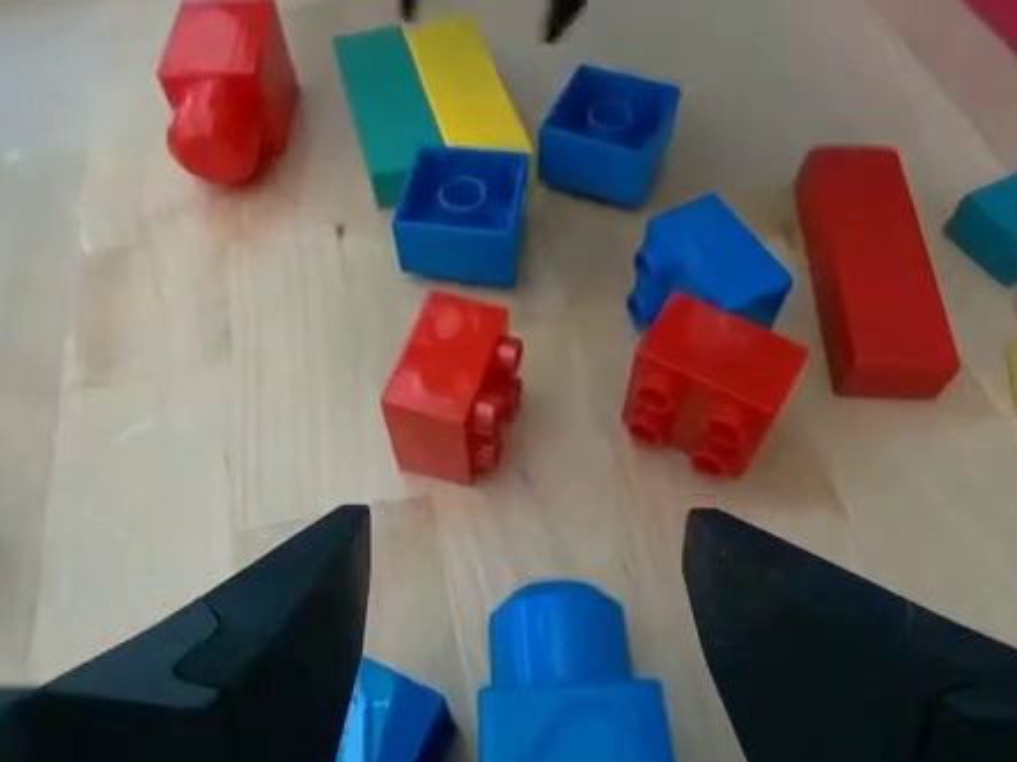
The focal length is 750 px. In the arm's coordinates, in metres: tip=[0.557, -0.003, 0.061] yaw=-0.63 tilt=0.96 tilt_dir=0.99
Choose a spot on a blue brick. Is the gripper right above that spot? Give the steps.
Blue brick: pixel (568, 703)
Spot straight below the gripper: (534, 622)
Offset right in the image ≈ 0.005 m
Offset up in the image ≈ -0.015 m
Image right, in the arm's axes = (cos(yaw), sin(yaw)) = (cos(-0.63), sin(-0.63)) = (0.808, -0.589)
Image up, in the arm's axes = (-sin(yaw), cos(yaw)) = (0.589, 0.808)
Move = offset right * image right + offset up * image up = 0.005 * (0.808, -0.589) + (-0.015) * (0.589, 0.808) = (-0.005, -0.015) m
Target = tip + move = (0.557, -0.003) + (-0.005, -0.015) = (0.552, -0.018) m
Length of the move = sqrt((-0.005)^2 + (-0.015)^2) = 0.016 m
Lined up (within 0.02 m)? 0.016 < 0.02, so yes
